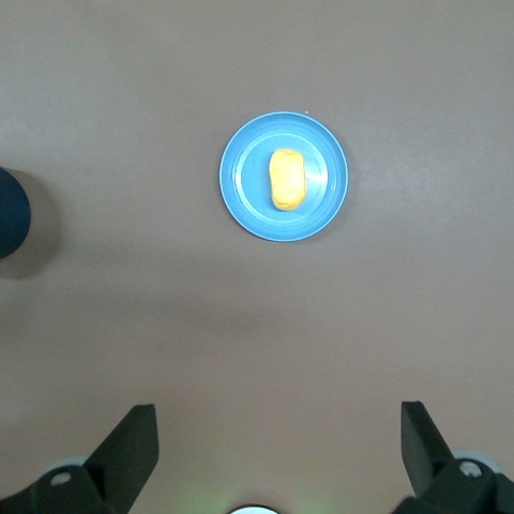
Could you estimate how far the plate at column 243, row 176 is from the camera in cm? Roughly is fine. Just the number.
65
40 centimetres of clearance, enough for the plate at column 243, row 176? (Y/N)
Y
